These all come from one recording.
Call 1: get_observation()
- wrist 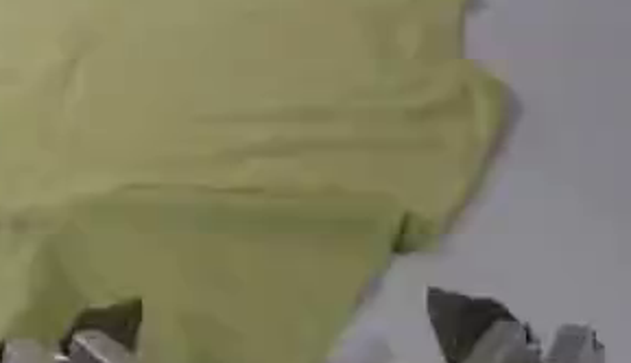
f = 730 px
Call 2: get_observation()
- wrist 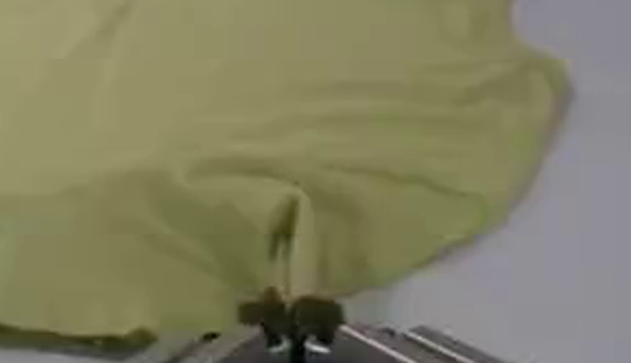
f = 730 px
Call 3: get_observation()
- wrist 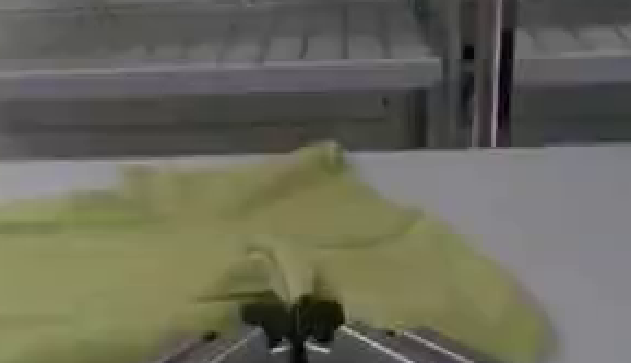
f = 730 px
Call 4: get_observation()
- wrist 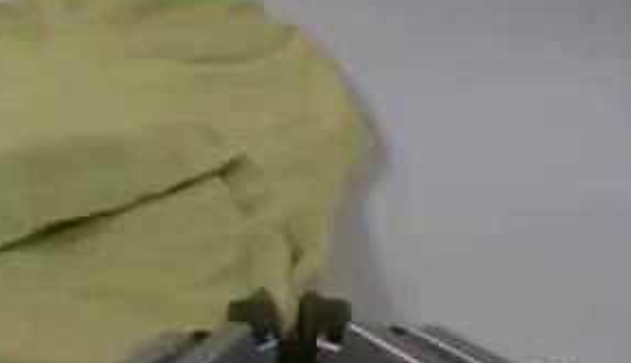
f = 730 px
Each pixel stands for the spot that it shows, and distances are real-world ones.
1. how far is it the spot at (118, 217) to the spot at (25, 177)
Approx. 0.044 metres
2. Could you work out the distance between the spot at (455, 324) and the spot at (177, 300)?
Approx. 0.098 metres
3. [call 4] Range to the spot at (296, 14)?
Approx. 0.446 metres
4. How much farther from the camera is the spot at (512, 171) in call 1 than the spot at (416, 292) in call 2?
0.071 metres
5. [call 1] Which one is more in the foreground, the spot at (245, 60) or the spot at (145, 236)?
The spot at (145, 236)
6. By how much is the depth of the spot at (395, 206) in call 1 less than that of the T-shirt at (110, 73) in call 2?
0.060 metres
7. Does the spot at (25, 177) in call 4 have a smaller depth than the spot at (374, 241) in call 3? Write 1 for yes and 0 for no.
1
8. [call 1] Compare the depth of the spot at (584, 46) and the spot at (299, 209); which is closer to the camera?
The spot at (299, 209)
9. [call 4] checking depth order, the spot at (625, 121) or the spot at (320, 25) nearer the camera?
The spot at (625, 121)
